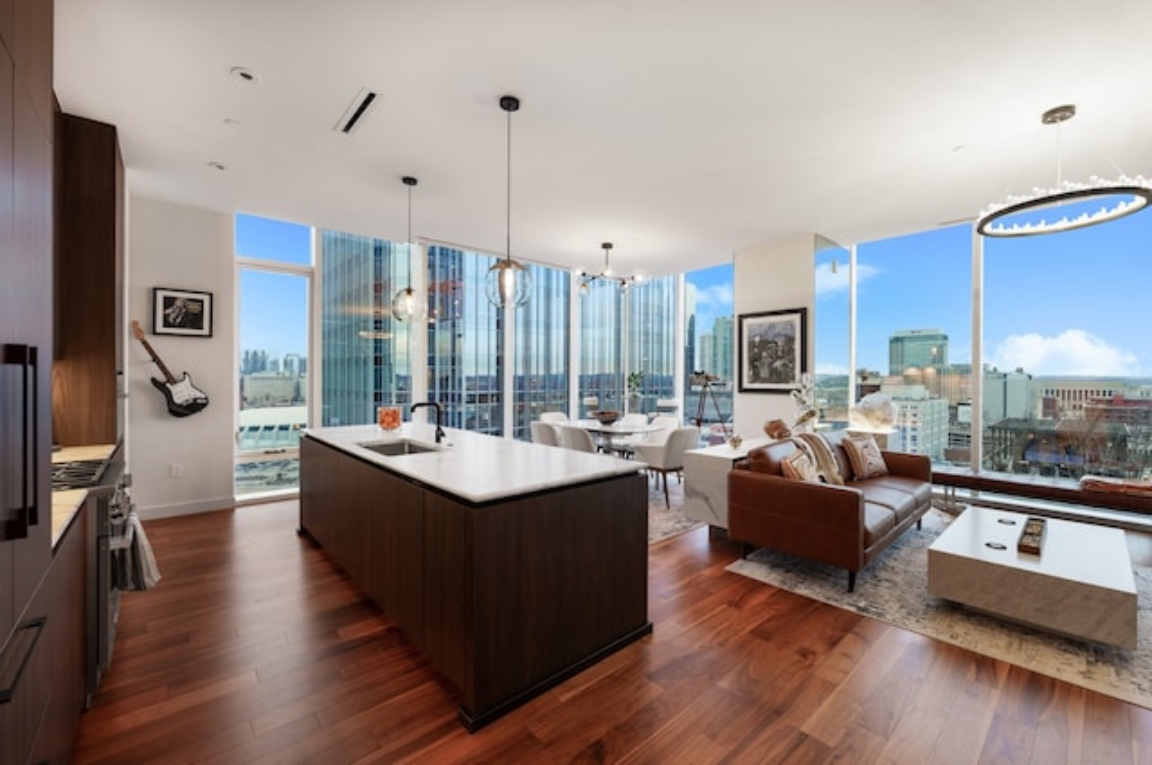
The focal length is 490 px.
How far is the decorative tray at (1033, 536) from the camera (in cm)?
293.8
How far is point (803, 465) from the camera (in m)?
3.434
